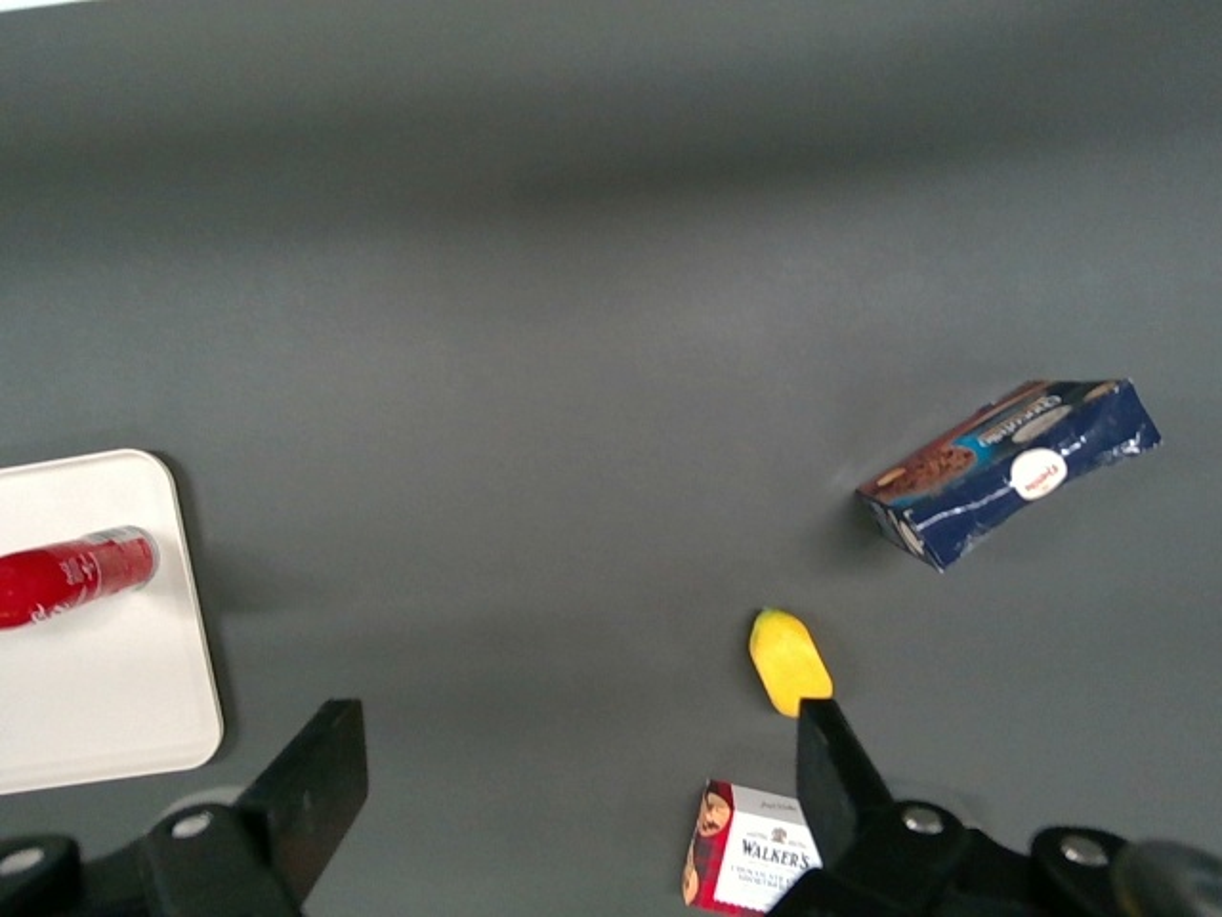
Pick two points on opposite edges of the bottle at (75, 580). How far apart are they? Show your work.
Real size ≈ 4.3 cm
Endpoints: (66, 543), (81, 604)
Size in the image = sqrt((81 - 66)^2 + (604 - 543)^2) = 63 px
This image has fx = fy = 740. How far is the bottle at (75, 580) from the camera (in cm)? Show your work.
Depth = focal length * real size / size in the image = 740 * 4.3 / 63 = 50.5 cm
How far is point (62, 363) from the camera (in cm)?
58.5
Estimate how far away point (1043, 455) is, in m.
0.417
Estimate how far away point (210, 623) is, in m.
0.595
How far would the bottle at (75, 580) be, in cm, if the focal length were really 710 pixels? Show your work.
Depth = focal length * real size / size in the image = 710 * 4.3 / 63 = 48.5 cm
